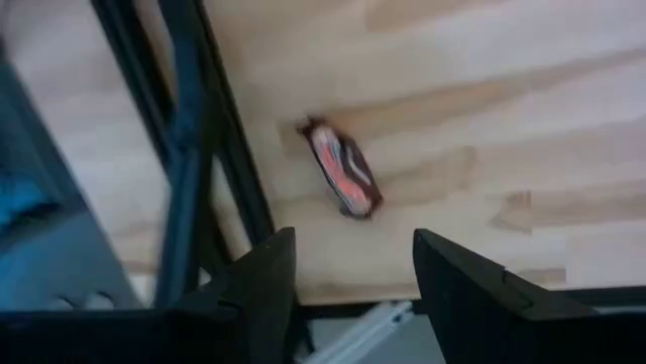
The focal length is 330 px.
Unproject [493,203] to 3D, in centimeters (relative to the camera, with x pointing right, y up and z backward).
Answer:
(13.3, -1.5, -25.9)

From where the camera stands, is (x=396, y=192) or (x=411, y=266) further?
(x=411, y=266)

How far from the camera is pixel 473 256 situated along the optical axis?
0.275ft

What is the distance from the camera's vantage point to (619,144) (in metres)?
0.225

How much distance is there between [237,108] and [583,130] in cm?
25.7

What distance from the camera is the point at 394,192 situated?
272mm

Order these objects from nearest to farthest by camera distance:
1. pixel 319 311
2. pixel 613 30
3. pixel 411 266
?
pixel 613 30 → pixel 411 266 → pixel 319 311

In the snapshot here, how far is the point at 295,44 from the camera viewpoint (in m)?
0.239

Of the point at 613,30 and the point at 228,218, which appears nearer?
the point at 613,30

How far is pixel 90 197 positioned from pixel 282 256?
347 mm

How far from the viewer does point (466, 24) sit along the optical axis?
0.702ft

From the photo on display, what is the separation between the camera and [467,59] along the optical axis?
0.222 m

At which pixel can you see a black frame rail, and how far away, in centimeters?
(218, 131), 23.4 centimeters

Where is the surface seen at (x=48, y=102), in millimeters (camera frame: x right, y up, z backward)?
(-257, 77, -301)

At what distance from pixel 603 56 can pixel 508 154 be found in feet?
0.264

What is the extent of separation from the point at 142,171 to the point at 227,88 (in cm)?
12.7

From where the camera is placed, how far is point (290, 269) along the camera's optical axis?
92 millimetres

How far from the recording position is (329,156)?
240 mm
